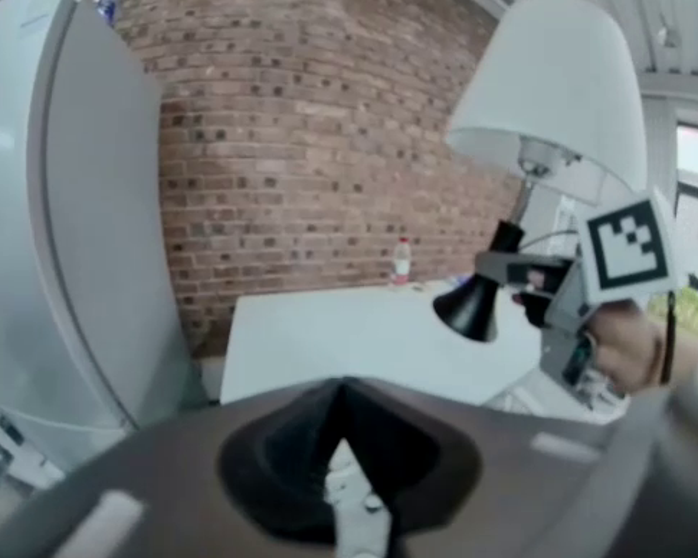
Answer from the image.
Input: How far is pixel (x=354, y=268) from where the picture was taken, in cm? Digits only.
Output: 100.8
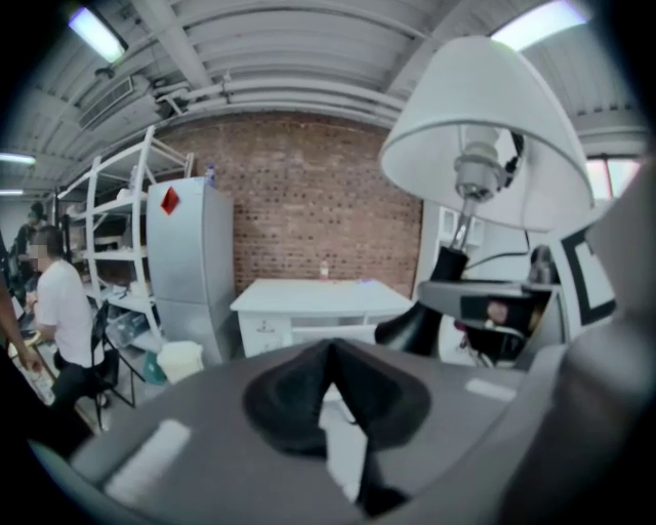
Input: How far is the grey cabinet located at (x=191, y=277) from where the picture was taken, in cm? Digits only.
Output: 82.8
